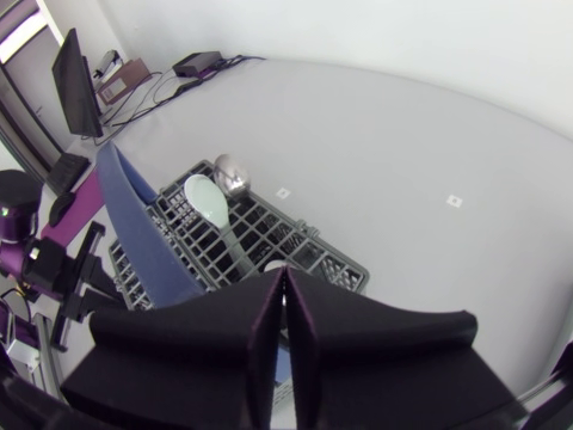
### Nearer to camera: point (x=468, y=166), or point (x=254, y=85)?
point (x=468, y=166)

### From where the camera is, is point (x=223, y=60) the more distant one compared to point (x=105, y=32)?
nope

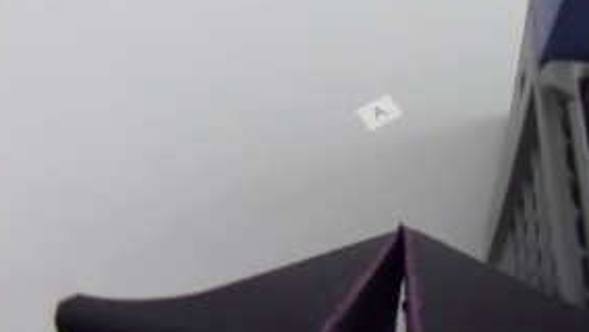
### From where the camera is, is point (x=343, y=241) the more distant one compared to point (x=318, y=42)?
nope

